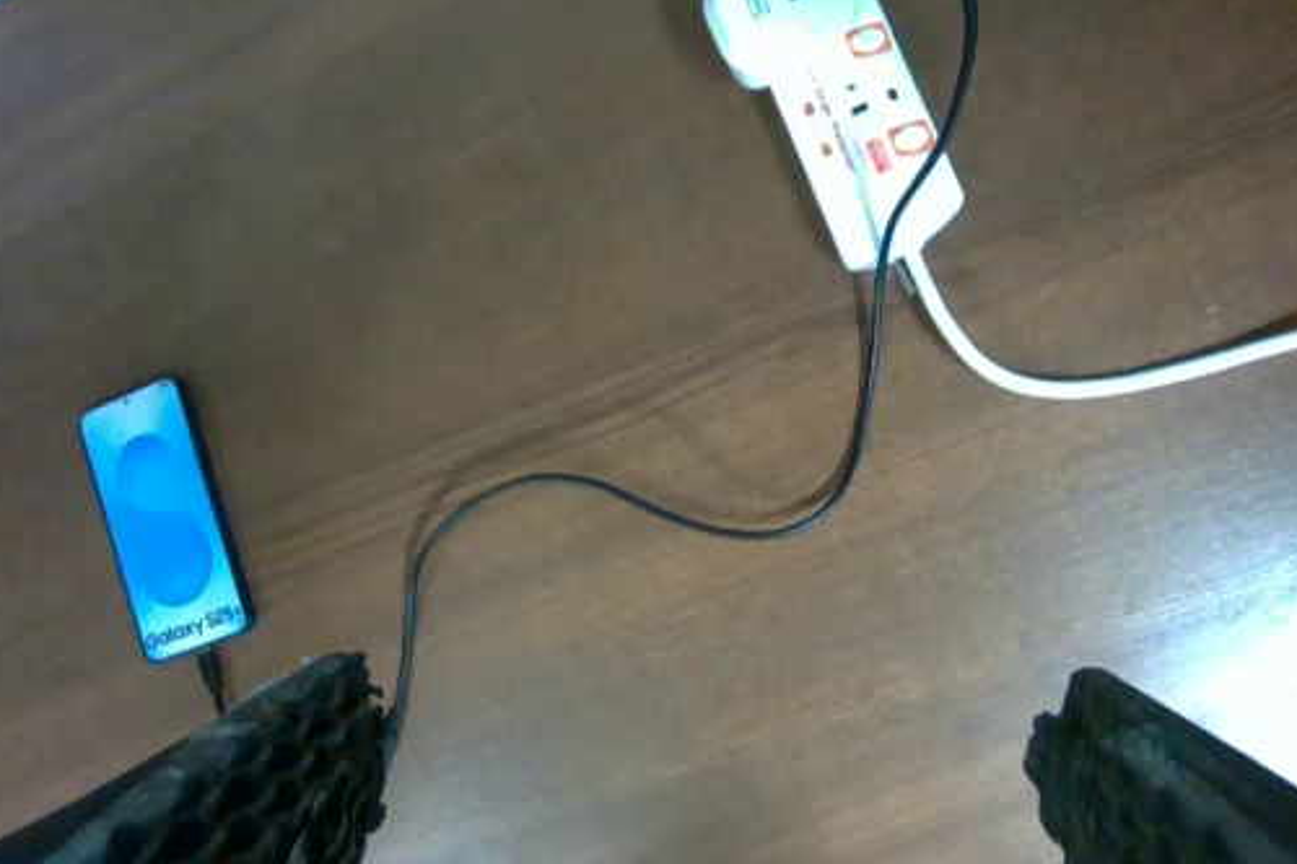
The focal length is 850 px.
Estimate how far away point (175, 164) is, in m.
0.51
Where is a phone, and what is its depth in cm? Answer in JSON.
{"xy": [154, 486], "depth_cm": 49.2}
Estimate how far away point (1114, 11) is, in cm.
42.0
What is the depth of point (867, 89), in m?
0.41
